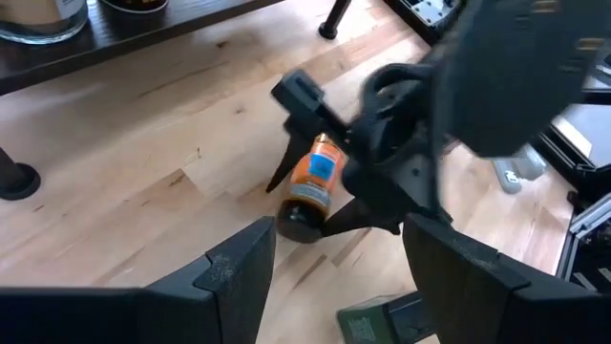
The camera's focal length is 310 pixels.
gripper tip distance to the dark shelf post at <327, 30> ... 0.433 m.
